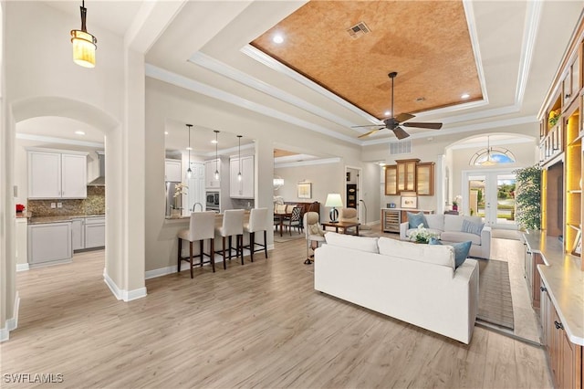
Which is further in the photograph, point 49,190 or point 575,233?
point 49,190

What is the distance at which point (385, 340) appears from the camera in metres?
2.45

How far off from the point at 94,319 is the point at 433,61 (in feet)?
18.8

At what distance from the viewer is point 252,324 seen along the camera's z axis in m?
2.72

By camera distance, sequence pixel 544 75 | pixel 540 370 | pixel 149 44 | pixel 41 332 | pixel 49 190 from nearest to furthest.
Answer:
1. pixel 540 370
2. pixel 41 332
3. pixel 149 44
4. pixel 544 75
5. pixel 49 190

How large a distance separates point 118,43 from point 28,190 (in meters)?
4.37

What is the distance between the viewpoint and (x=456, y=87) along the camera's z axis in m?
4.89

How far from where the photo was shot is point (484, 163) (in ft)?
31.5

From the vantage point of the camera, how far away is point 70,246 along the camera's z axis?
16.6 ft

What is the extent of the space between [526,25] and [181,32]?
4105mm

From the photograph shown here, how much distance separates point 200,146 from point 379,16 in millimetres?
6035

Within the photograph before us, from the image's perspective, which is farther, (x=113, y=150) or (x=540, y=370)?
(x=113, y=150)

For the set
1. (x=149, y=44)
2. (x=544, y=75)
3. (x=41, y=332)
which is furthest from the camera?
(x=544, y=75)

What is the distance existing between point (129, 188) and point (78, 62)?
65.4 inches

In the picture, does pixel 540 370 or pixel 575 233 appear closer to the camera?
pixel 540 370

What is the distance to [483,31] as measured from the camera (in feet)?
10.2

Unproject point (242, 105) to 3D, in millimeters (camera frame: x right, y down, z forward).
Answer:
(-1032, -1846, 5211)

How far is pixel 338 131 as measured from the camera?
7809 millimetres

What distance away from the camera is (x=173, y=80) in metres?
4.23

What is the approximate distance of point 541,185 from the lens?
4102 millimetres

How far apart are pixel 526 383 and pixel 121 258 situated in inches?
171

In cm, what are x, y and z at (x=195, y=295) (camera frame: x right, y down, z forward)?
(-133, 139, 347)

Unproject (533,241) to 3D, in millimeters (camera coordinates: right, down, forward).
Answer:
(3123, 608, 3250)
